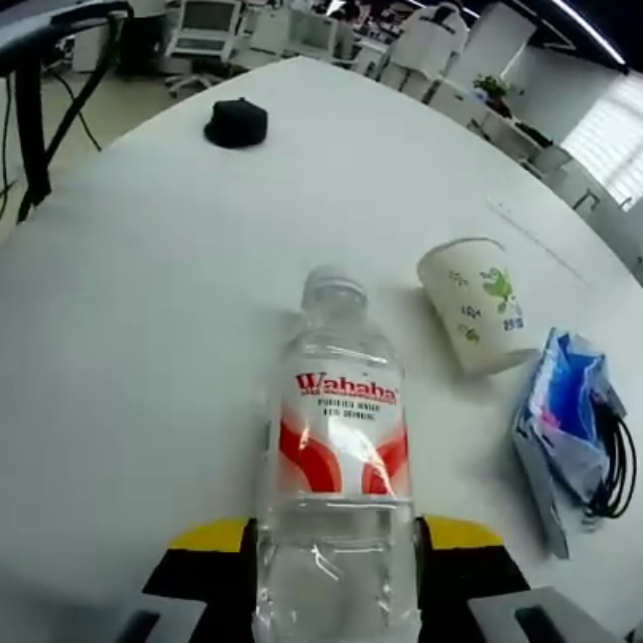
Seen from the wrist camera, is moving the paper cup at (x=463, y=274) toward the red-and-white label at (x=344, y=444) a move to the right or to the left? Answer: Left.
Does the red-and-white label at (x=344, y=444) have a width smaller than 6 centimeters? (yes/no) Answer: Yes.
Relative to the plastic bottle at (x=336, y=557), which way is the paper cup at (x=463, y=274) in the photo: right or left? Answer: Right.
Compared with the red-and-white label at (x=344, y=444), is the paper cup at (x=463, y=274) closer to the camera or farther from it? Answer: Farther.
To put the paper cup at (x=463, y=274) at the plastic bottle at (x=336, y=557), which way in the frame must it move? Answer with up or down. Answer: Down.
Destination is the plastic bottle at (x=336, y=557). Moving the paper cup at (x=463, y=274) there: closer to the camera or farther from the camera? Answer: Closer.
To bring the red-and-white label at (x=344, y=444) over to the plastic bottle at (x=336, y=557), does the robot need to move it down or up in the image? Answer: Down.
